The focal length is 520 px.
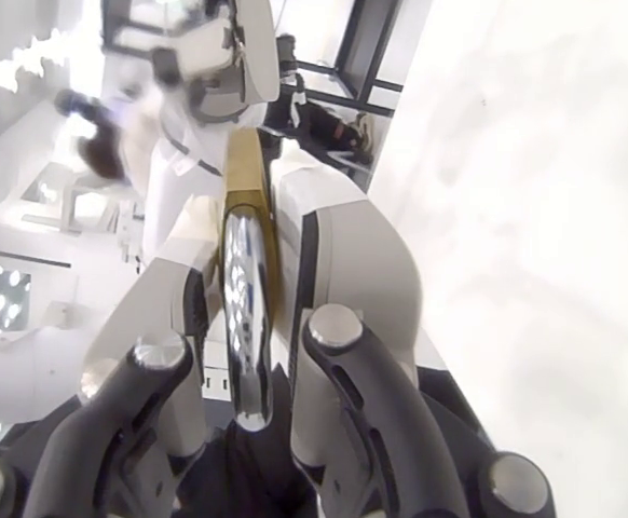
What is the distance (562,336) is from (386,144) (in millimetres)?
358

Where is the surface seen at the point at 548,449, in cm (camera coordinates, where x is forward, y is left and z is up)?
(30.1, -12.9, -10.5)

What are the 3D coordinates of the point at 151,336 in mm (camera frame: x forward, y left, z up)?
(91, 29, -14)

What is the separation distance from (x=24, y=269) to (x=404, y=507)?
5815 millimetres

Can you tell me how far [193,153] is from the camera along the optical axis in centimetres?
38.6

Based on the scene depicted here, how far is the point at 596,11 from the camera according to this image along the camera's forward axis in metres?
0.30

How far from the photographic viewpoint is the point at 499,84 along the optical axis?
397 mm

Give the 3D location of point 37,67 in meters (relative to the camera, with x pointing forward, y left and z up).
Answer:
(5.086, 2.921, 2.012)

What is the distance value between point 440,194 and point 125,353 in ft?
1.34

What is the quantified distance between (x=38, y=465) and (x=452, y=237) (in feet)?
1.28

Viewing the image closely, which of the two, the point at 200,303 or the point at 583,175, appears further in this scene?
the point at 583,175

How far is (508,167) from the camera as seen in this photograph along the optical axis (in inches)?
14.56

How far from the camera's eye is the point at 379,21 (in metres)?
1.36

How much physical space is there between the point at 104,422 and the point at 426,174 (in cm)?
45.4

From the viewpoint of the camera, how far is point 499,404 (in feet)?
1.14

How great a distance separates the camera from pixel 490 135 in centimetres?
39.9

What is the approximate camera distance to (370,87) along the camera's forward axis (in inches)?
52.77

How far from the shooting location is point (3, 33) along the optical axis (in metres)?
4.61

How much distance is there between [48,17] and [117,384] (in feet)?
19.98

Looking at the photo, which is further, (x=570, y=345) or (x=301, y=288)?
(x=570, y=345)

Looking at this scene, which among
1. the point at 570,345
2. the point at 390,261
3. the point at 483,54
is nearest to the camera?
the point at 390,261

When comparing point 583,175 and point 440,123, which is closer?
point 583,175

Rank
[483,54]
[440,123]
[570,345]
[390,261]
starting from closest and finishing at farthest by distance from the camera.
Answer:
[390,261]
[570,345]
[483,54]
[440,123]
